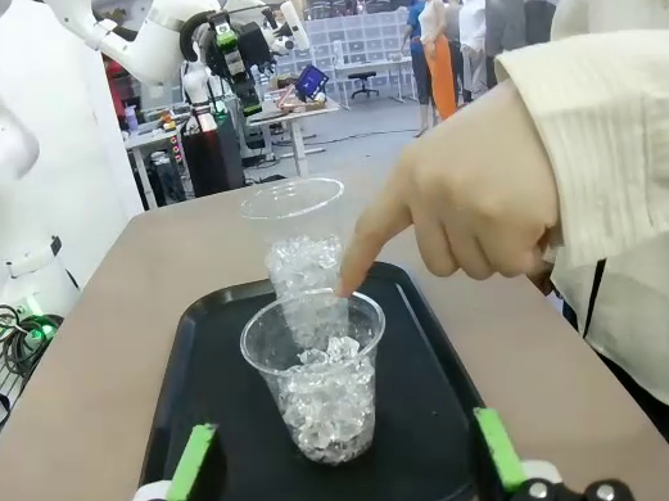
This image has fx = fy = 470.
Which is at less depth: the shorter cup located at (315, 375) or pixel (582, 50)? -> pixel (582, 50)
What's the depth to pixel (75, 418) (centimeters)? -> 37.9
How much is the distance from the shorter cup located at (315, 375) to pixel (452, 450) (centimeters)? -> 11.5
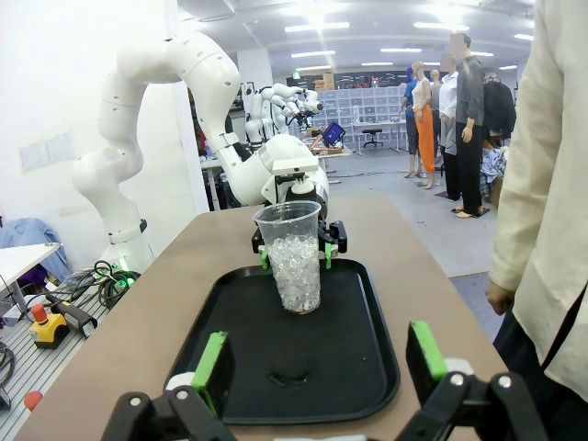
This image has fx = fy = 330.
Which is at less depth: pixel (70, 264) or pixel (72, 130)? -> pixel (72, 130)
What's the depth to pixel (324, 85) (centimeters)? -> 553.3
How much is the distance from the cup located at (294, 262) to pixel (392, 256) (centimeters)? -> 21.9
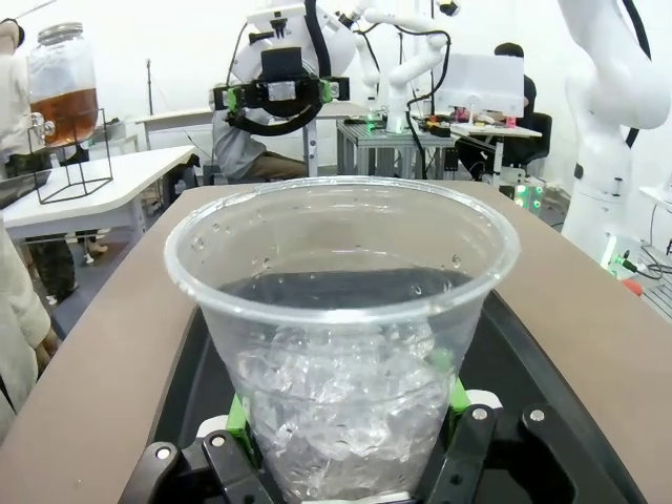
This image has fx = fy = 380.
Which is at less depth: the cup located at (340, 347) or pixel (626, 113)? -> cup located at (340, 347)
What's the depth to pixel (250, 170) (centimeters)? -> 229.8
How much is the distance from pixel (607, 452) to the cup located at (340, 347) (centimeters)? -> 20.9
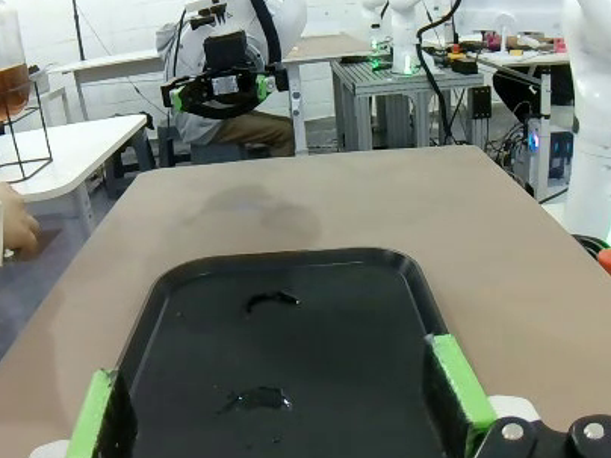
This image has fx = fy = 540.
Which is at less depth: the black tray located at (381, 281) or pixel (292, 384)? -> pixel (292, 384)
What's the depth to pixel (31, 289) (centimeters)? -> 234.6
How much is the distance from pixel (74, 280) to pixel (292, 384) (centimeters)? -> 30.9
